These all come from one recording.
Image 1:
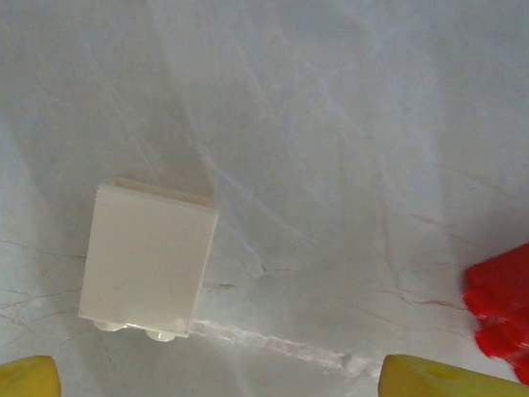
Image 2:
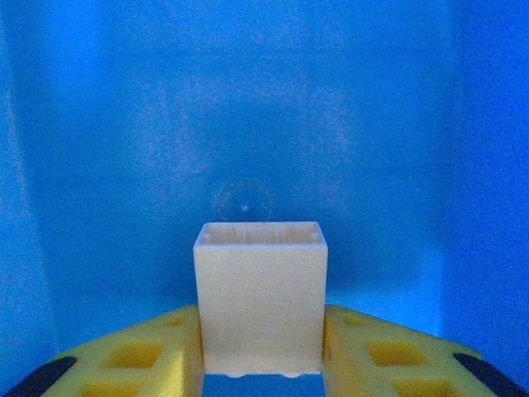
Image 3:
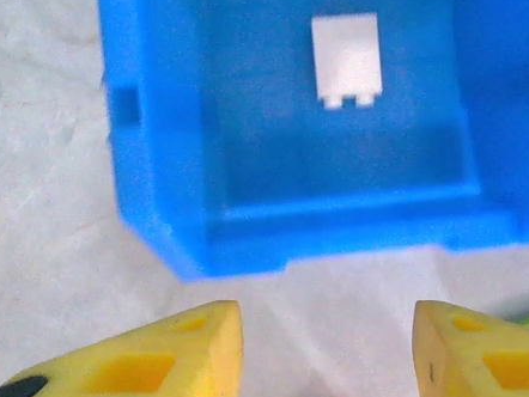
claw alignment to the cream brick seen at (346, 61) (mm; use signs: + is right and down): [11, -11]
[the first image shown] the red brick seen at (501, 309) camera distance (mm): 106
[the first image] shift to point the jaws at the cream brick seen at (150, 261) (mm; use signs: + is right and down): [-18, -21]
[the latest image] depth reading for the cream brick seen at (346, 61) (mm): 226
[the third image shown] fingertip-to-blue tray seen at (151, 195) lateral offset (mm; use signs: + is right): -48
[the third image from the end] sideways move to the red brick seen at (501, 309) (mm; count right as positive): 80
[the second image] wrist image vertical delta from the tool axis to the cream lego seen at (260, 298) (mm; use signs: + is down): -16
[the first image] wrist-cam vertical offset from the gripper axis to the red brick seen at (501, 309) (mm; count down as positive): -6
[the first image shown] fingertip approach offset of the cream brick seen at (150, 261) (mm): 20
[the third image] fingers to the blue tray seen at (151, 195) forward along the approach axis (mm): 43
